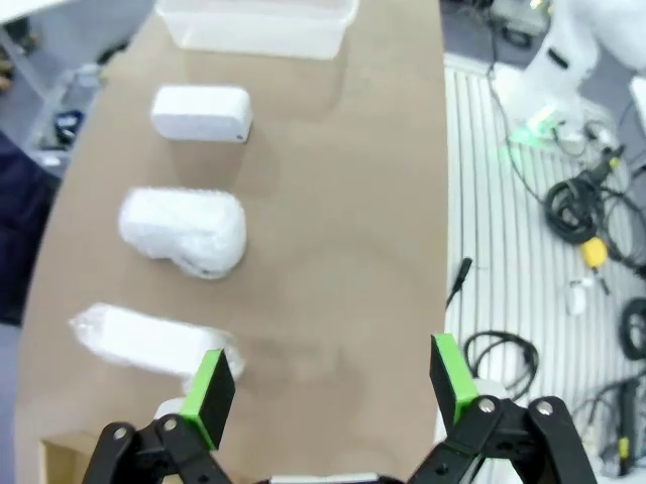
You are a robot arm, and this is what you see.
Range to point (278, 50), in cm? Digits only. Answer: 54.6
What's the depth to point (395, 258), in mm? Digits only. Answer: 474
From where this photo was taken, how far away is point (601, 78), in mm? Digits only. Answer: 1856
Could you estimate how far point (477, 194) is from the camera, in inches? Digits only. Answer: 26.1
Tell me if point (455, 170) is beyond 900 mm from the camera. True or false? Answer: False
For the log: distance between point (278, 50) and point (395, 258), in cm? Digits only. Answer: 38.9
